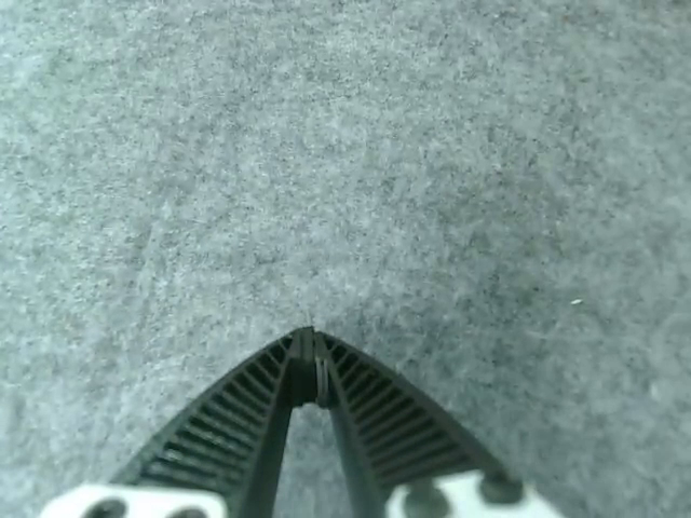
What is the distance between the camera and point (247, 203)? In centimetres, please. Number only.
17.6
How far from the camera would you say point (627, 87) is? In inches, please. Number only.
7.9
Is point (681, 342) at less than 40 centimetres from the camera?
yes
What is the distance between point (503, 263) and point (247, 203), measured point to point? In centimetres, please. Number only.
9.4
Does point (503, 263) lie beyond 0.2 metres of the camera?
no
